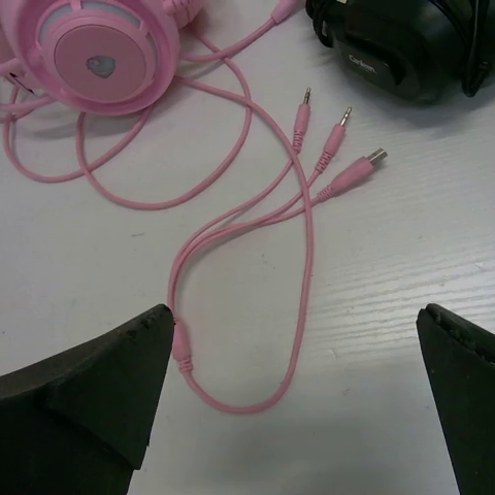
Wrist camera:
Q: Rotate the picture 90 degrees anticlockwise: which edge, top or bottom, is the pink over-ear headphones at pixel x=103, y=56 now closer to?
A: bottom
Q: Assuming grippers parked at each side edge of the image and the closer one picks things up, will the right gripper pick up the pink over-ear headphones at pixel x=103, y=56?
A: no
